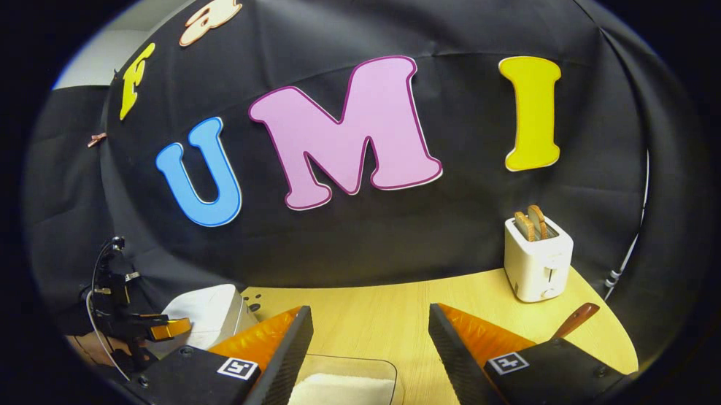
**Give me the depth of the rice cooker near [206, 311]. Reply in plain English.**
About 369 mm from the camera.

**Is the surface at [428, 360] nearer to the camera than the surface at [240, 147], or the other way round? Reply in plain English.**
It's the surface at [428, 360].

**i need the depth for the white toaster near [537, 257]
Reply in plain English.**
Around 348 mm.

**Between the rice cooker near [206, 311] and the white toaster near [537, 257], what's the distance? Reply in plain English.**
Somewhere around 691 mm.

